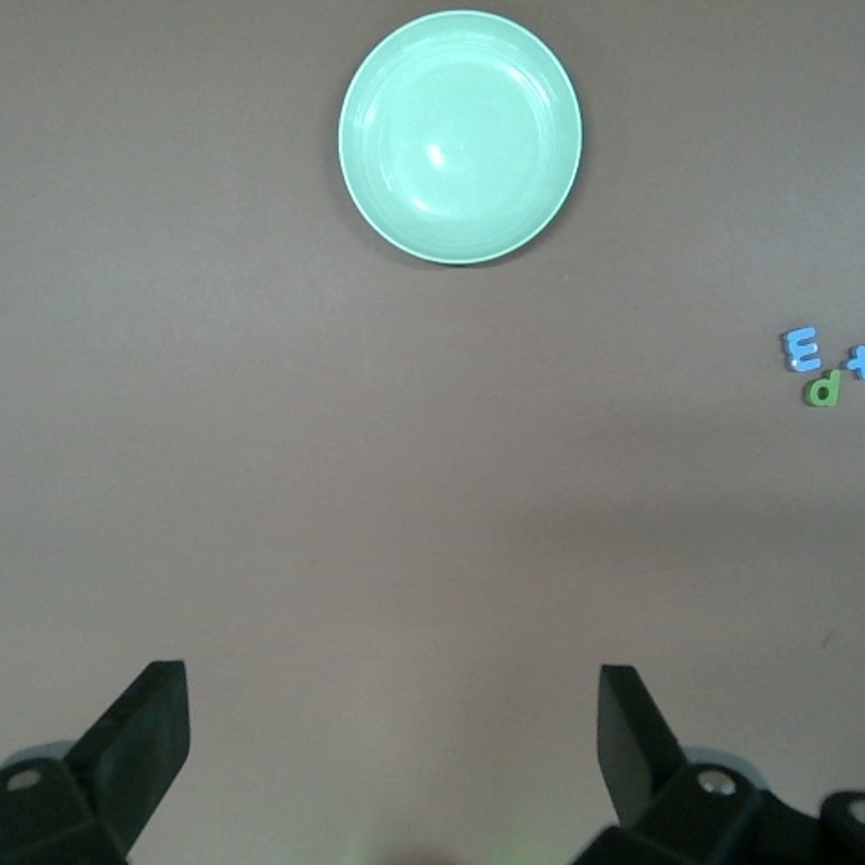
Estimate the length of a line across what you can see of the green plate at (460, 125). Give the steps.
Physical size ≈ 19.9 cm
Opposite edges: (339, 137), (581, 137)
Size in pixels = 581 − 339 = 242 px
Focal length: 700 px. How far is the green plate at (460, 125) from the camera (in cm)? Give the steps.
Distance from the camera = focal length × physical size ÷ size in pixels = 700 × 19.9 ÷ 242 = 57.6 cm
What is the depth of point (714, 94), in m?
0.584
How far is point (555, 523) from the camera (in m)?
0.640
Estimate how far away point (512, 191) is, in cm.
59.6
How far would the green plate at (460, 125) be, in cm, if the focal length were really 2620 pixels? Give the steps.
Distance from the camera = focal length × physical size ÷ size in pixels = 2620 × 19.9 ÷ 242 = 215.4 cm
